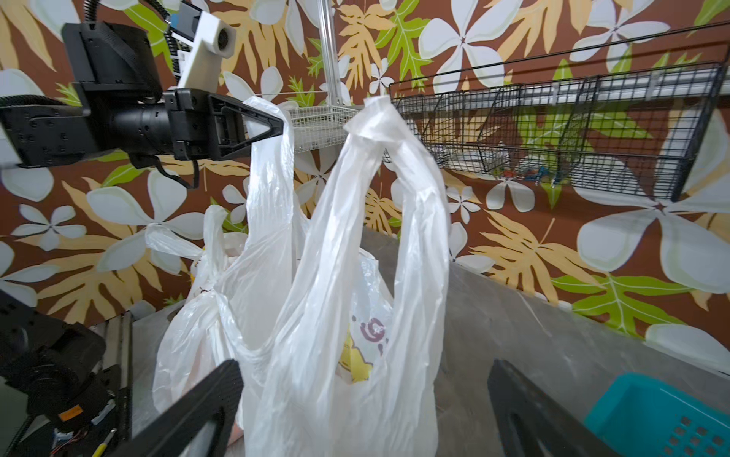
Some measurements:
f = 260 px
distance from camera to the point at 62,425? 38.1 cm.
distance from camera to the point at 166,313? 65.0 cm.
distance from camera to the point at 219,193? 74.3 cm.
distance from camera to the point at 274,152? 28.5 cm.
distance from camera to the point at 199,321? 34.3 cm.
